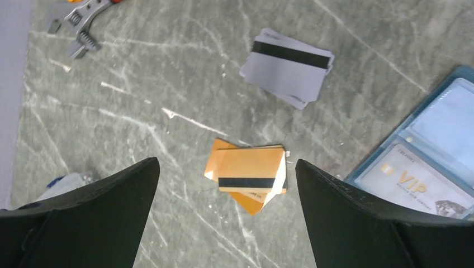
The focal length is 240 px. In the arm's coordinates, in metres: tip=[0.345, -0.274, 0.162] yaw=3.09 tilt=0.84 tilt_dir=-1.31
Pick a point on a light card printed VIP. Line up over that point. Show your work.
Light card printed VIP: at (402, 180)
Where the gripper would land: (271, 138)
Gap right in the picture ≈ 0.137 m
Gap up in the picture ≈ -0.034 m
Picture right, in the arm's axes = (cos(yaw), sin(yaw)) = (cos(3.09), sin(3.09)) = (-0.999, 0.052)
Picture up, in the arm's axes = (-sin(yaw), cos(yaw)) = (-0.052, -0.999)
Move = gap right × picture right + gap up × picture up = 0.137 × (-0.999, 0.052) + (-0.034) × (-0.052, -0.999) = (-0.135, 0.041) m
Goal = tip + move = (0.345, -0.274) + (-0.135, 0.041) = (0.210, -0.233) m
Distance to move = √((-0.135)² + 0.041²) = 0.141 m
Lined up already (within 0.02 m)? 0.141 ≥ 0.02, so no
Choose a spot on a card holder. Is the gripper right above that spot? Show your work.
Card holder: at (433, 136)
Where the gripper would land: (271, 138)
Gap right in the picture ≈ 0.159 m
Gap up in the picture ≈ 0.011 m
Picture right, in the arm's axes = (cos(yaw), sin(yaw)) = (cos(3.09), sin(3.09)) = (-0.999, 0.052)
Picture up, in the arm's axes = (-sin(yaw), cos(yaw)) = (-0.052, -0.999)
Move = gap right × picture right + gap up × picture up = 0.159 × (-0.999, 0.052) + 0.011 × (-0.052, -0.999) = (-0.159, -0.003) m
Goal = tip + move = (0.345, -0.274) + (-0.159, -0.003) = (0.186, -0.277) m
Distance to move = √((-0.159)² + (-0.003)²) = 0.159 m
Lined up (within 0.02 m)? 0.159 ≥ 0.02, so no
